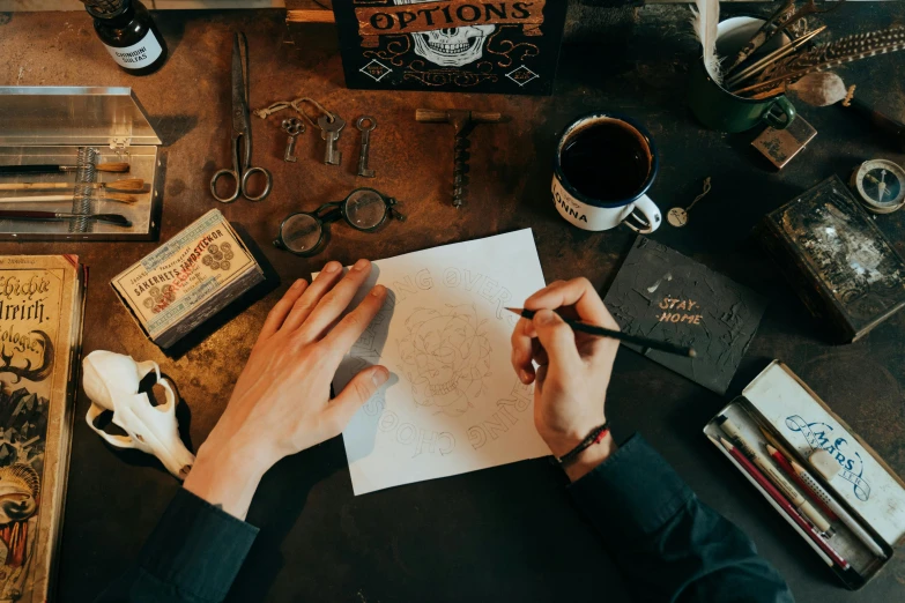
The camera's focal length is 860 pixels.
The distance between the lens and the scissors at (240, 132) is thirty-five inches.
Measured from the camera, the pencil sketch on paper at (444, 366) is thirty-three inches away.
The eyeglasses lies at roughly thirty-four inches from the camera.
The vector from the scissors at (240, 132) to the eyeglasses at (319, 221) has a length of five inches.
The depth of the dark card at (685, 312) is thirty-three inches.
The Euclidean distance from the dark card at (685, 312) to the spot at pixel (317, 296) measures fourteen inches.
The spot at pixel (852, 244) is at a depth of thirty-two inches.
